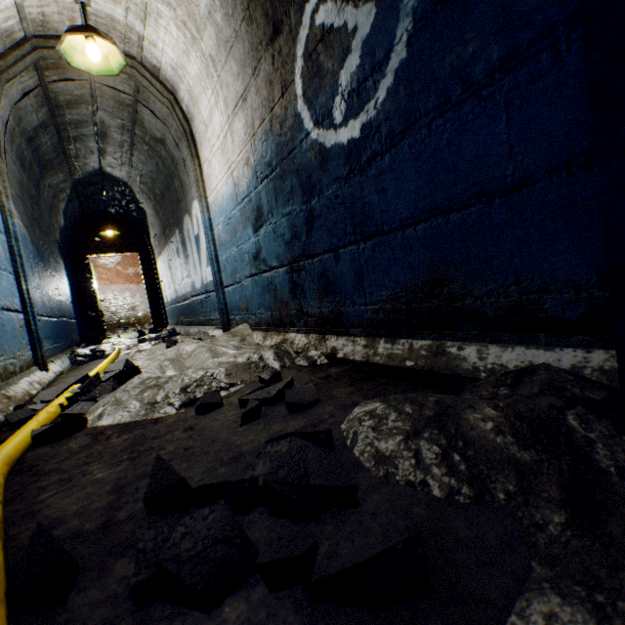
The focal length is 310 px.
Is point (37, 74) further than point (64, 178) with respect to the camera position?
No

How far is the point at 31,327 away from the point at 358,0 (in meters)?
3.21

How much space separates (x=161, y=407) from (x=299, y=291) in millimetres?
1100

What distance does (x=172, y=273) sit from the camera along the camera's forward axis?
20.1 feet

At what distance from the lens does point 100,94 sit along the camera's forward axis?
11.9ft

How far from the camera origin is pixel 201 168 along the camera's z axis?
3.41 m

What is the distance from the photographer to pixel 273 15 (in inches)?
71.2

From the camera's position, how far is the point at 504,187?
0.96 m

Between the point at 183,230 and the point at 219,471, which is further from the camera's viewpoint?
the point at 183,230

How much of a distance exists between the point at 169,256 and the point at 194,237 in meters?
2.23

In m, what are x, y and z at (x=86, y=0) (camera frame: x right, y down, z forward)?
(-1.80, -2.48, 2.48)

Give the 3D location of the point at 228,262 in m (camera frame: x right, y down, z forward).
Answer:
(-0.88, -0.52, 3.24)

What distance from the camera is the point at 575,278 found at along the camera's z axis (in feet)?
2.80

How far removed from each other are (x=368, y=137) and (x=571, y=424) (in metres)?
1.28

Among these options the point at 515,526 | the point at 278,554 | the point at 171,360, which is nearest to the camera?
the point at 278,554

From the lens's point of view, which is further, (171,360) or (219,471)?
(171,360)

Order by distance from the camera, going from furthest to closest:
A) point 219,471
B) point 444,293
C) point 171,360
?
1. point 171,360
2. point 444,293
3. point 219,471

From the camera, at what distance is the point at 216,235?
3412 mm

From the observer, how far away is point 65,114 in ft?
12.4

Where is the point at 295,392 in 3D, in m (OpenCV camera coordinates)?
(-0.07, 0.31, 1.22)

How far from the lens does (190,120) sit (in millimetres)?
3314

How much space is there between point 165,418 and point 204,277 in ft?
10.2

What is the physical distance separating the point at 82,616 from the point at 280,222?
2.02 meters
